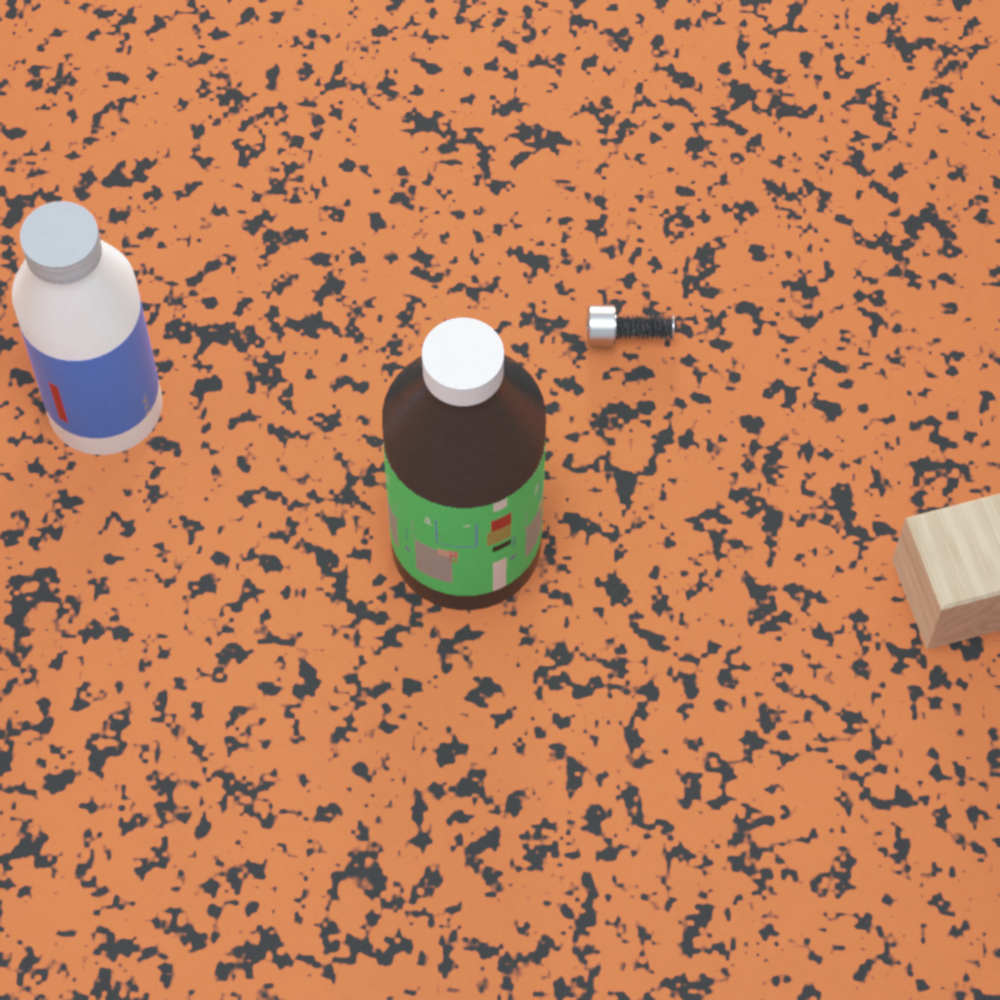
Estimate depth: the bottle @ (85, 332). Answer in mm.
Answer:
Approximately 1048 mm
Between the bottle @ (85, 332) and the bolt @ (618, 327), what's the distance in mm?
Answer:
Approximately 239 mm
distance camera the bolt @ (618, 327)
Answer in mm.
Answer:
Approximately 1150 mm
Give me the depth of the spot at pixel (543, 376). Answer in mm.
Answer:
Approximately 1153 mm
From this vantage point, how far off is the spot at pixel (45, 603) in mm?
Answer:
Approximately 1104 mm
